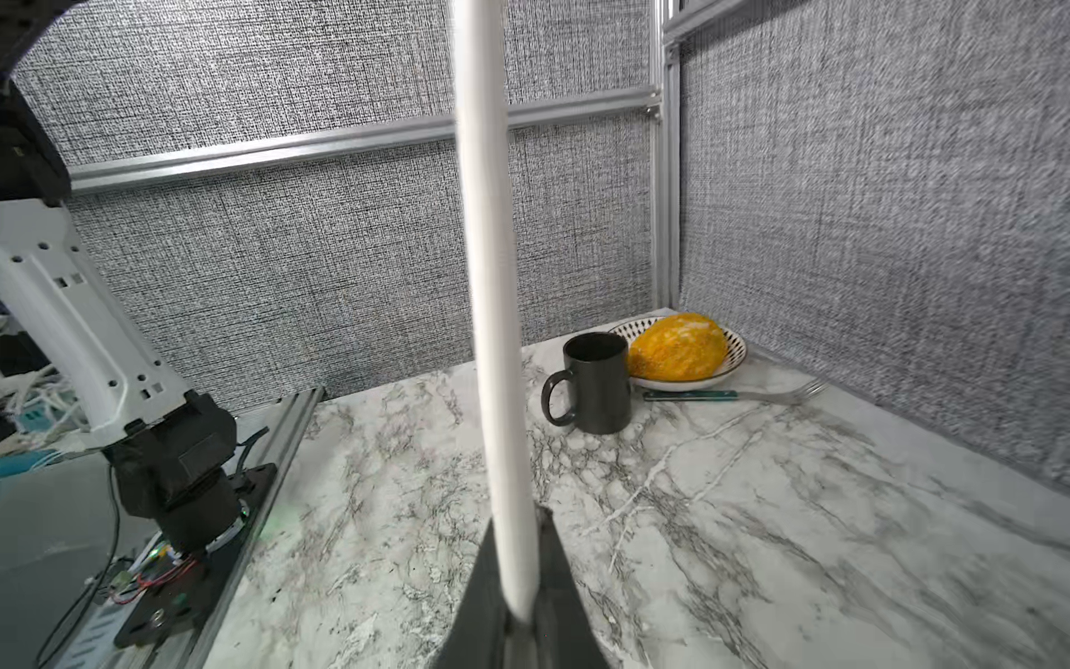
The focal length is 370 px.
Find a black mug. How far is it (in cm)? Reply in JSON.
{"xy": [611, 416], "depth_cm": 45.8}
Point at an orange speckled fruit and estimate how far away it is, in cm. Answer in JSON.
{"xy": [681, 349], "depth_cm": 50.3}
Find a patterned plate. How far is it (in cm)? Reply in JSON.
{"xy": [674, 386], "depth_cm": 49.2}
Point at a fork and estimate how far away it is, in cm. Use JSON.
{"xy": [793, 398], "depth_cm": 47.2}
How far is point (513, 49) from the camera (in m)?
0.636
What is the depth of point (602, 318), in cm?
83.4
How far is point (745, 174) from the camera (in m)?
0.618
